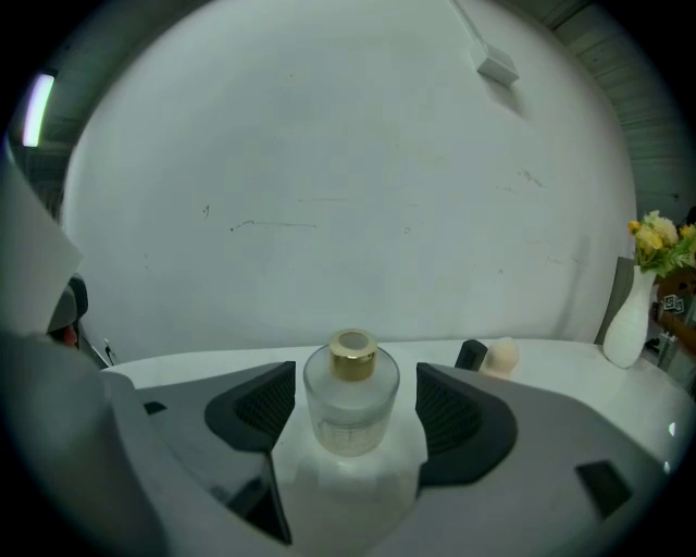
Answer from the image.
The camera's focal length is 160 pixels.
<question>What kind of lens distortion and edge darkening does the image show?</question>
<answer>Fisheye curvature with dark, vignetted corners</answer>
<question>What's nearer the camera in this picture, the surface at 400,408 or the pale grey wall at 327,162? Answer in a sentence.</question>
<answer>When the surface at 400,408 and the pale grey wall at 327,162 are compared by distance to the camera, the closer is the surface at 400,408.</answer>
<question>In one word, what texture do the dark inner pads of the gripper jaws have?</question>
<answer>Ridged</answer>
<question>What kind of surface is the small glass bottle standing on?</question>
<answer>It is standing on a smooth, glossy white tabletop.</answer>
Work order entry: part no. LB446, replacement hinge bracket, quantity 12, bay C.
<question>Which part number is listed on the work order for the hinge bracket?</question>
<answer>The part number listed is LB446.</answer>
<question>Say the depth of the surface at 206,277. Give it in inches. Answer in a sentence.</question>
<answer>The camera is separated from the surface at 206,277 by 9.4 inches.</answer>
